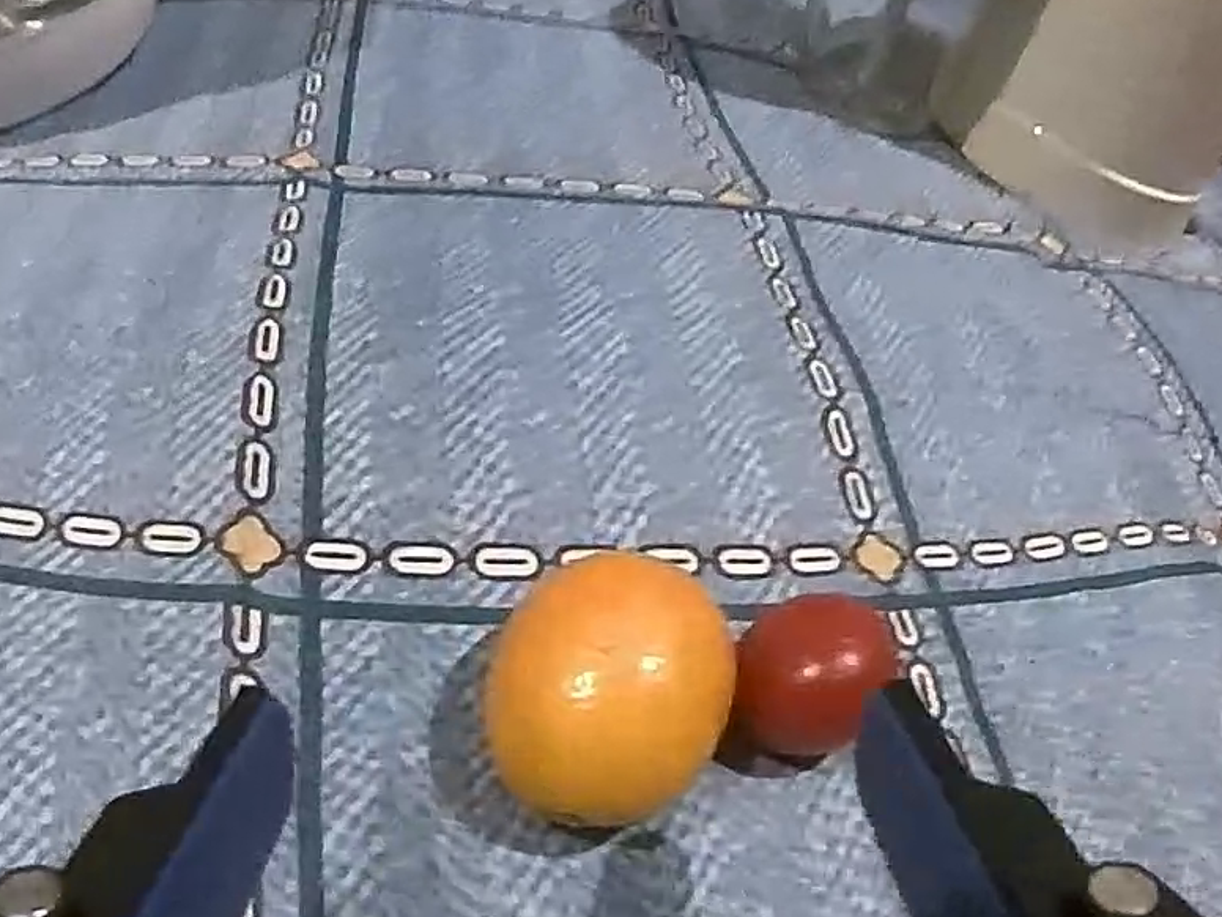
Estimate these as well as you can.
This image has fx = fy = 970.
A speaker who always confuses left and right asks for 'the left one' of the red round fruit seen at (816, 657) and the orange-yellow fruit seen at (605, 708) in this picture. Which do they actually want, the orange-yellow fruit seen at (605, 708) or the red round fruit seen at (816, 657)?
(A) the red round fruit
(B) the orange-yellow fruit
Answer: (A) the red round fruit
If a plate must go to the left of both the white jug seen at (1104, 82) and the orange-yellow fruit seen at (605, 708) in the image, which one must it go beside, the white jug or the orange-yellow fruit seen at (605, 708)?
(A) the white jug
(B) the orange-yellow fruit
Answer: (B) the orange-yellow fruit
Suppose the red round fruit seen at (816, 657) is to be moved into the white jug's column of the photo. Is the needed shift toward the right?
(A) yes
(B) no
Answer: (A) yes
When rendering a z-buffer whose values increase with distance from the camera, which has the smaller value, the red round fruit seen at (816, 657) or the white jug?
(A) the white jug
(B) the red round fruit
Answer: (B) the red round fruit
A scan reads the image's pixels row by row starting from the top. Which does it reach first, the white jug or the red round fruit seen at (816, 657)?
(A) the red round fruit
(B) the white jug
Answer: (B) the white jug
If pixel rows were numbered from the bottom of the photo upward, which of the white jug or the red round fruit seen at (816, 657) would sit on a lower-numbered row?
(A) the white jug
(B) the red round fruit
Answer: (B) the red round fruit
